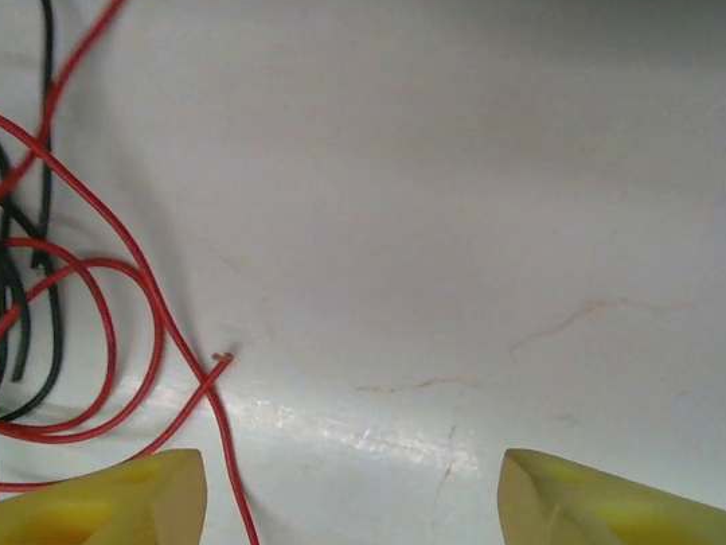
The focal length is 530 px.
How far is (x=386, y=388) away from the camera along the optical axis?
183 millimetres

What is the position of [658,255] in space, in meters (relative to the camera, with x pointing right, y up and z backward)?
(0.091, 0.005, -0.165)

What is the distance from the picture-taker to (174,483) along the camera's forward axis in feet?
0.256

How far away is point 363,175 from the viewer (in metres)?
0.169

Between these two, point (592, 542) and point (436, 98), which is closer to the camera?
point (592, 542)

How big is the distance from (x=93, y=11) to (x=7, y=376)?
0.138 m

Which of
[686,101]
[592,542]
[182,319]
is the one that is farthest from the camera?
[182,319]

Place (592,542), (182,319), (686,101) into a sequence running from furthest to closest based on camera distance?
1. (182,319)
2. (686,101)
3. (592,542)

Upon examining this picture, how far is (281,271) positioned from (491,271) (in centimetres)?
6.9

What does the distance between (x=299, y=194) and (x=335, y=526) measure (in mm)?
125

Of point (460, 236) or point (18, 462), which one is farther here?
point (18, 462)

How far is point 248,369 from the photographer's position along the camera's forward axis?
7.38 inches

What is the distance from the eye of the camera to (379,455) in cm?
18.9

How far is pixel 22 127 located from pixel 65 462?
0.129 meters

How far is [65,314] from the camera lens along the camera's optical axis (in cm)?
19.0

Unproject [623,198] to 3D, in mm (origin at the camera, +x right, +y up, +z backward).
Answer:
(79, 22, -163)

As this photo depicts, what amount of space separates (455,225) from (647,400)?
8.6cm

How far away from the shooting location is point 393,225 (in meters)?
0.172

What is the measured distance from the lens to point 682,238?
16.3cm

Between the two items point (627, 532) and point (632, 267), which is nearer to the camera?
point (627, 532)

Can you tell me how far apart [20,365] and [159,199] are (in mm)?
85

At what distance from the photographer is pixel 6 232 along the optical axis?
0.595 feet

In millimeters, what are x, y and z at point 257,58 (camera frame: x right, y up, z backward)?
(-33, 67, -165)
